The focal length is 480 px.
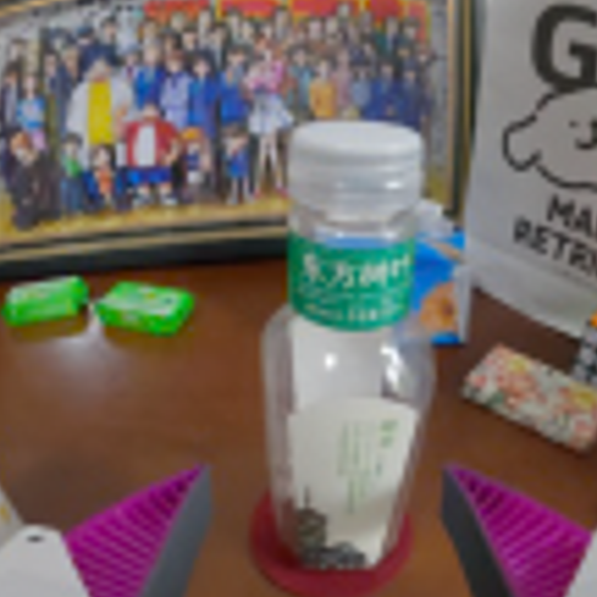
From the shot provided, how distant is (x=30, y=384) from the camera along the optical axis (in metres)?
0.341

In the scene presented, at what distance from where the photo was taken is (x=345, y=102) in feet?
1.529

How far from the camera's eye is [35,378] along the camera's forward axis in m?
0.346

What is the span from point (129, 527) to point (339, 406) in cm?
7.4

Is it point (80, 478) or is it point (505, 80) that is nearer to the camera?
point (80, 478)

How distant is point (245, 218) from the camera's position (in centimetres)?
49.5

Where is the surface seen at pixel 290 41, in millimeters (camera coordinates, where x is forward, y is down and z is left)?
(437, -258, 12)

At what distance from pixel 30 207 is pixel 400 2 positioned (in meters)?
0.451

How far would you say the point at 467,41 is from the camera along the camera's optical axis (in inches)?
17.34

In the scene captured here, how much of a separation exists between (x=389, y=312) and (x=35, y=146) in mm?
451

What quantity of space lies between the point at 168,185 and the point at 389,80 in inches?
10.00

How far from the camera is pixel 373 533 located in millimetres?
191

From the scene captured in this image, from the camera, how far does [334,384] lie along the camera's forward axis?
0.487 ft

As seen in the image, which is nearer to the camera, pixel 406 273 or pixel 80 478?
pixel 406 273

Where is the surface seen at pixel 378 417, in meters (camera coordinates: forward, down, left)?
(0.151, 0.038, -0.025)

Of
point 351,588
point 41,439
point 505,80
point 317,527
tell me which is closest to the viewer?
point 317,527

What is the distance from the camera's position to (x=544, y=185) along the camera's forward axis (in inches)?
14.06
